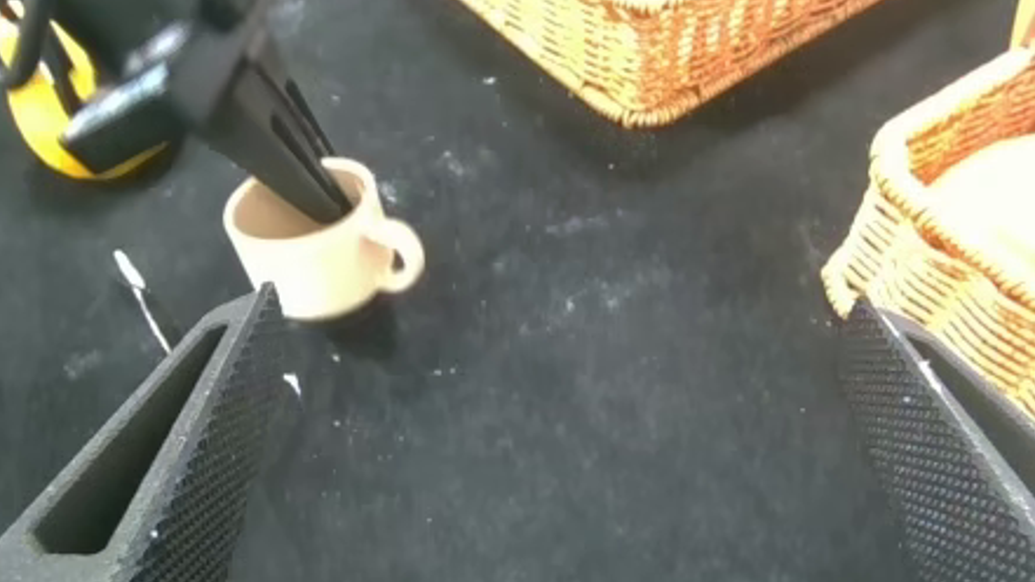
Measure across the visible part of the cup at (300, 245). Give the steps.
Real size ≈ 5.4 cm
Edge pixels: (246, 267), (381, 213)
Size in the image = √((381 - 246)² + (267 - 213)²) = 145 px
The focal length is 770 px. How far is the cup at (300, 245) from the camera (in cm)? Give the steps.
Depth = focal length · real size / size in the image = 770 · 5.4 / 145 = 28.7 cm
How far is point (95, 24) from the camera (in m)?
0.221
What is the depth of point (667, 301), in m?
0.308
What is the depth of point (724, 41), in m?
0.351
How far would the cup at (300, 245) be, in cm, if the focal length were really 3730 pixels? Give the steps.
Depth = focal length · real size / size in the image = 3730 · 5.4 / 145 = 138.9 cm
